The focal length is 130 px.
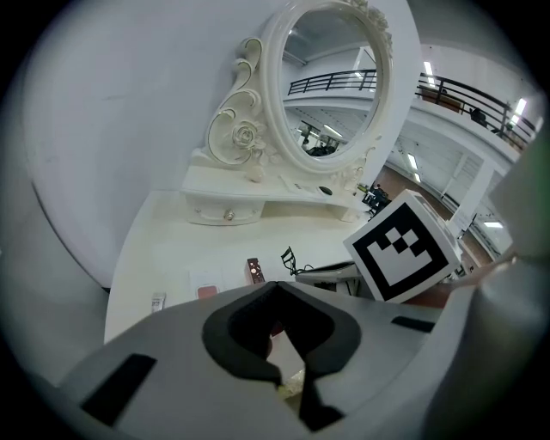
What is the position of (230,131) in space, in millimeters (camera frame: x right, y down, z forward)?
(-106, -209, 263)

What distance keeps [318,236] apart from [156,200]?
0.469 meters

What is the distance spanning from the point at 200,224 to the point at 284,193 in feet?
0.687

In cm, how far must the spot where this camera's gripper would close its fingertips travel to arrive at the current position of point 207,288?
12.7

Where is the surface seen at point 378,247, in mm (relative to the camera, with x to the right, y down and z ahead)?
(75, 21, 79)

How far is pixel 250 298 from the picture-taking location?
0.254ft

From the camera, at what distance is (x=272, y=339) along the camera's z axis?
0.144 metres

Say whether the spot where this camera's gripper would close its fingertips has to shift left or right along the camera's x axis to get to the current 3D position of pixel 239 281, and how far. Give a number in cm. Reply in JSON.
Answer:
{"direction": "left", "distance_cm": 6.9}

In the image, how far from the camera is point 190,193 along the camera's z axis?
0.683 ft

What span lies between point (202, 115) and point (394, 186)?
5.966 meters

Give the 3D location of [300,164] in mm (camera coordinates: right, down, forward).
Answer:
(80, -175, 393)

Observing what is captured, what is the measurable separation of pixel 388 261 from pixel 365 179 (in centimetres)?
75.1

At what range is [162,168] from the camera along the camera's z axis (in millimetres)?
270

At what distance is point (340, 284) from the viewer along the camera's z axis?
0.118m

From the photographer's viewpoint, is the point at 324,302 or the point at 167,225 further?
the point at 167,225

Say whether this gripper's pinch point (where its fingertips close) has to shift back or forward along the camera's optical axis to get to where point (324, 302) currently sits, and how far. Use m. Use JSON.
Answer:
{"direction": "back", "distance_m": 0.039}

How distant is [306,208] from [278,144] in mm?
272

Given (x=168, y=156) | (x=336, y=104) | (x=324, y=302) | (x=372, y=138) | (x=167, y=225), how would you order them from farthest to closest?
(x=336, y=104)
(x=372, y=138)
(x=168, y=156)
(x=167, y=225)
(x=324, y=302)

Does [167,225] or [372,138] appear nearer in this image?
[167,225]

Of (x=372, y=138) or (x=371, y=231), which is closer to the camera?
(x=371, y=231)

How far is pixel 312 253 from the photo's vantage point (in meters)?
0.318

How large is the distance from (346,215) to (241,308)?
0.573 m

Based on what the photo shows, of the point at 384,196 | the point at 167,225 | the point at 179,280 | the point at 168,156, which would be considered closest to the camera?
the point at 179,280

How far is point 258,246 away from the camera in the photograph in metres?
0.279

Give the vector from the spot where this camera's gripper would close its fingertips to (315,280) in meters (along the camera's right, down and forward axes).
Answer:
(0.041, 0.022, 0.036)

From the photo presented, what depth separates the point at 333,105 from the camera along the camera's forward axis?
297.9 cm

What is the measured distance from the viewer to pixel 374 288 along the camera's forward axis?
75 millimetres
